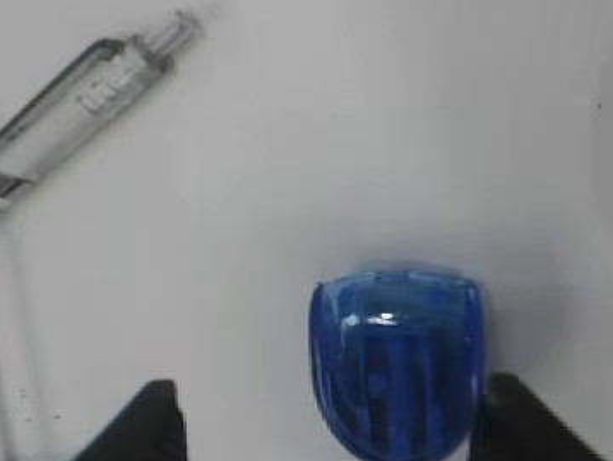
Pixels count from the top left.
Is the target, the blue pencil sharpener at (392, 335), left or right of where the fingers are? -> Right for the blue pencil sharpener at (392, 335).
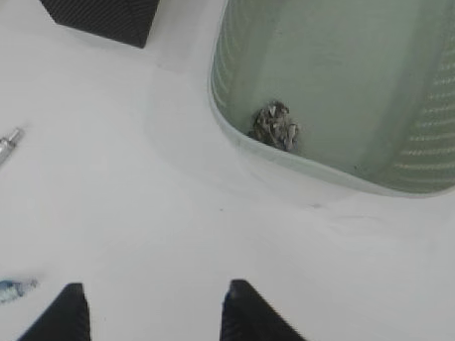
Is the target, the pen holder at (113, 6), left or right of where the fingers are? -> Left for the pen holder at (113, 6).
